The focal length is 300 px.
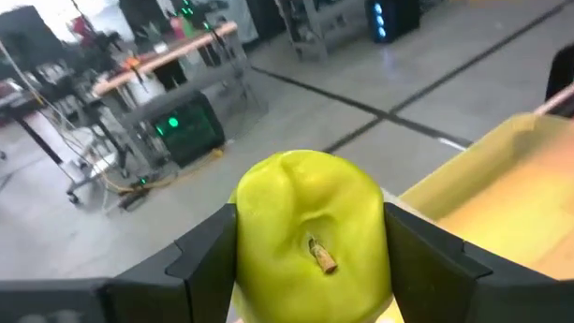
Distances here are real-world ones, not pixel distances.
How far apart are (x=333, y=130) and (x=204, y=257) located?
224.7cm

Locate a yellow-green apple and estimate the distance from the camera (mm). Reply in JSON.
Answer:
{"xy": [310, 242], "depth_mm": 95}

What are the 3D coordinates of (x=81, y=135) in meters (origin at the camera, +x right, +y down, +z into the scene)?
(-1.999, -0.256, 2.918)

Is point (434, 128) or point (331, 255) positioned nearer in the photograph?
point (331, 255)

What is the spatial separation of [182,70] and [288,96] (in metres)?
1.03

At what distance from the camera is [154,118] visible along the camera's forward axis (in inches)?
94.10

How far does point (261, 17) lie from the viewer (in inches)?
193.04

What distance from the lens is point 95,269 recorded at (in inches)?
74.40

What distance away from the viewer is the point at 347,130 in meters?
2.20

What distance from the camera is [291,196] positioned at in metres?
0.10

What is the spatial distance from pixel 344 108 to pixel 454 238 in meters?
2.50

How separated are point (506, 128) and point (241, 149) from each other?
225.9 cm

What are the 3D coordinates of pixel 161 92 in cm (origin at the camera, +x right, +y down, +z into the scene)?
(-109.0, -60.2, 262.3)

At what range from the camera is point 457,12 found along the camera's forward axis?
10.963 feet

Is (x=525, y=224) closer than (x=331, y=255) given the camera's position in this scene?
No

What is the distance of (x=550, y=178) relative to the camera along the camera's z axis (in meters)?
0.34

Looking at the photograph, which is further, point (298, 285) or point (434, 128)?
point (434, 128)

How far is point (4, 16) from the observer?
7.091ft
